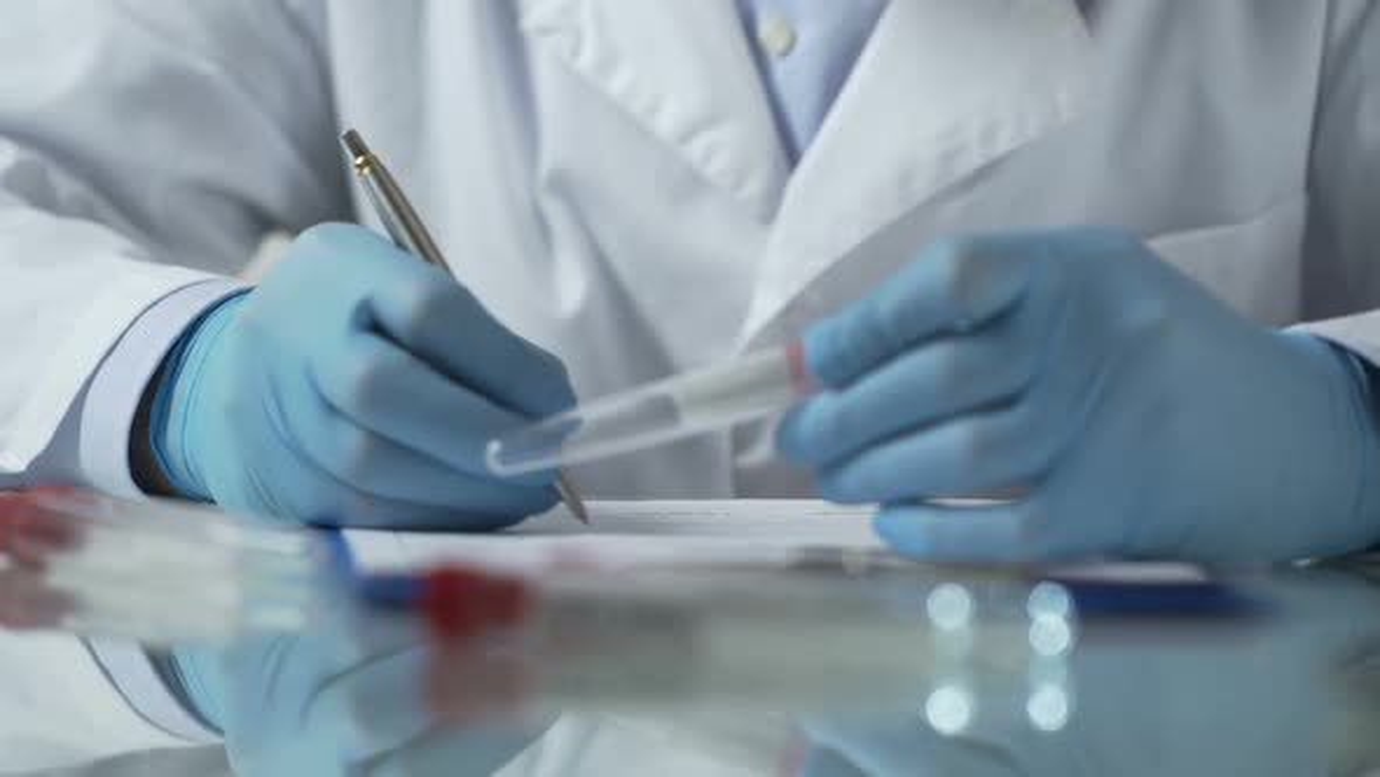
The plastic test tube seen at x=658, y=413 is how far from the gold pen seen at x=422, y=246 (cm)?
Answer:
My estimate is 14.0 cm.
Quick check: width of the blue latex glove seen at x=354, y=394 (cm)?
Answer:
roughly 8.4 cm
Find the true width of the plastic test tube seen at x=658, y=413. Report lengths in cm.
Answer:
That'd be about 1.5 cm.
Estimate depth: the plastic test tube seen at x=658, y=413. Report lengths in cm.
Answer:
The plastic test tube seen at x=658, y=413 sits about 67.4 cm away.
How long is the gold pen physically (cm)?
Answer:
13.5 cm or so.
